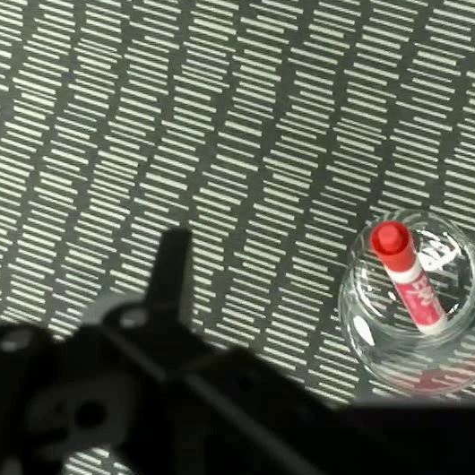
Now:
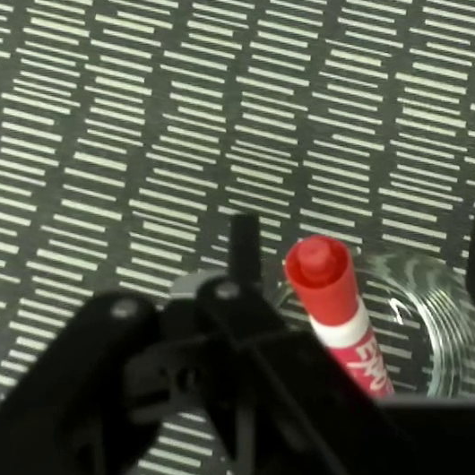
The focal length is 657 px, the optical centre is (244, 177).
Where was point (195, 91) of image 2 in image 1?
[313, 80]
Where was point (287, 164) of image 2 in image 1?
[378, 137]
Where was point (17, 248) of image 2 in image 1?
[185, 187]
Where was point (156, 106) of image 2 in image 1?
[283, 89]
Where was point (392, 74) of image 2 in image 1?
[463, 72]
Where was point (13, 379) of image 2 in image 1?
on the gripper
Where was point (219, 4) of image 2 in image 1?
[332, 10]
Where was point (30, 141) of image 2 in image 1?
[194, 111]
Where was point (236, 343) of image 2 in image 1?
on the gripper
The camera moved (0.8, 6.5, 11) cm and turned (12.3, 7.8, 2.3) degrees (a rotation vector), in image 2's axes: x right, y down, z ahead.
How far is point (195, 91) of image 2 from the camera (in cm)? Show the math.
In image 1: (313, 80)
Lens distortion: small
With the camera's turn undone = (313, 80) rotated by (-12.3, -7.8, -2.3) degrees = (222, 221)
Shift in y = 221 − 91 = 130 px
Pixels from centre = 221 − 177 = 44 px
Depth = (focal length × move down − pixels from centre × move ahead) / shift = (657 × 6.5 − 44 × 11) / 130 = (4270.5 − 484) / 130 = 3786.5 / 130 = 29.1 cm
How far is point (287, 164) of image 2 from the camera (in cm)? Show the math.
In image 1: (378, 137)
Lens distortion: small
With the camera's turn undone = (378, 137) rotated by (-12.3, -7.8, -2.3) degrees = (288, 275)
Shift in y = 275 − 164 = 111 px
Pixels from centre = 275 − 177 = 98 px
Depth = (focal length × move down − pixels from centre × move ahead) / shift = (657 × 6.5 − 98 × 11) / 111 = (4270.5 − 1078) / 111 = 3192.5 / 111 = 28.8 cm
